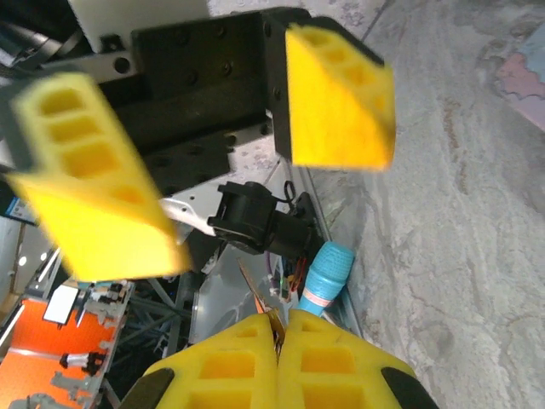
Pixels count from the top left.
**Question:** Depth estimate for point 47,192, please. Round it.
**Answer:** Point 47,192 sits about 7 cm away.

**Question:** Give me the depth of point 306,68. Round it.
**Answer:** 12 cm, roughly.

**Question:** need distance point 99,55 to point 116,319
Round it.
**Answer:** They're about 353 cm apart.

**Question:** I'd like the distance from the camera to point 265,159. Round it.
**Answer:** Close to 78 cm.

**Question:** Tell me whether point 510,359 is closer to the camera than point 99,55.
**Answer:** no

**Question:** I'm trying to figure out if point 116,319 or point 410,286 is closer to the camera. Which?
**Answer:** Looks like point 410,286.

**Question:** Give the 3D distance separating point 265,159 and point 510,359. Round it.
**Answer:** Roughly 62 cm in a straight line.

